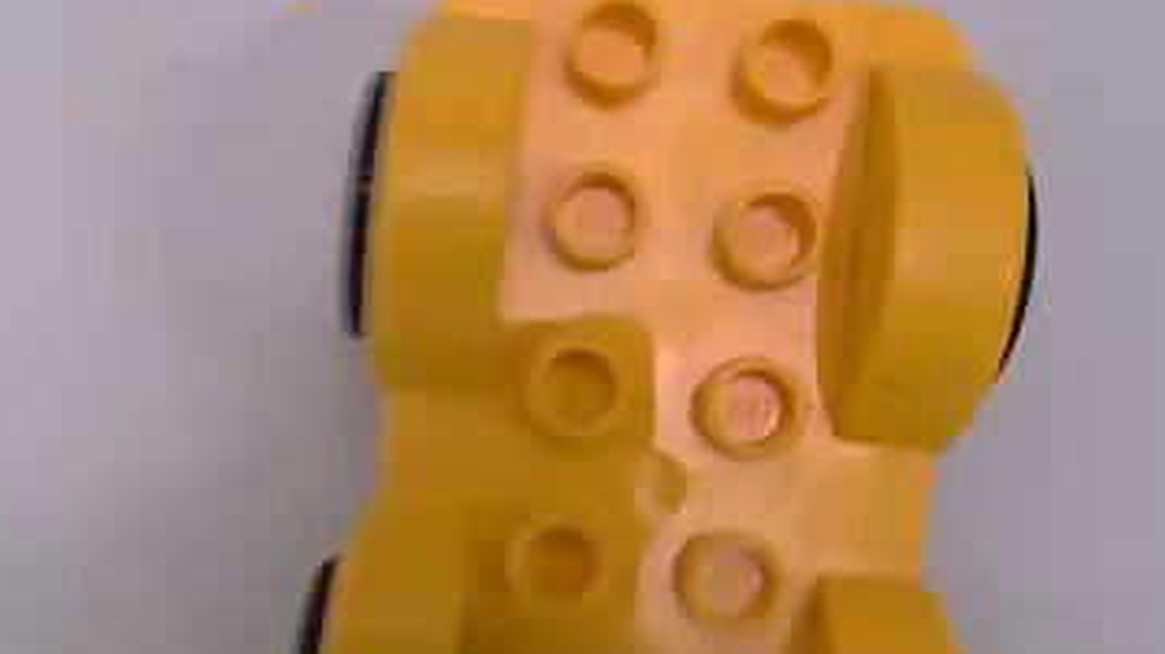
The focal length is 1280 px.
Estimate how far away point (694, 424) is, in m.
0.12
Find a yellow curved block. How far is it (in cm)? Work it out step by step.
Pixel: (698, 229)
Opposite edges: (381, 456), (921, 518)
Size in the image = √((921 - 381)² + (518 - 456)²) = 544 px
Physical size ≈ 5.0 cm
Depth = focal length · physical size / size in the image = 1280 · 5.0 / 544 = 11.8 cm
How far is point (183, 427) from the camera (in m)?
0.14
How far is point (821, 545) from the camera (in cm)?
11.5
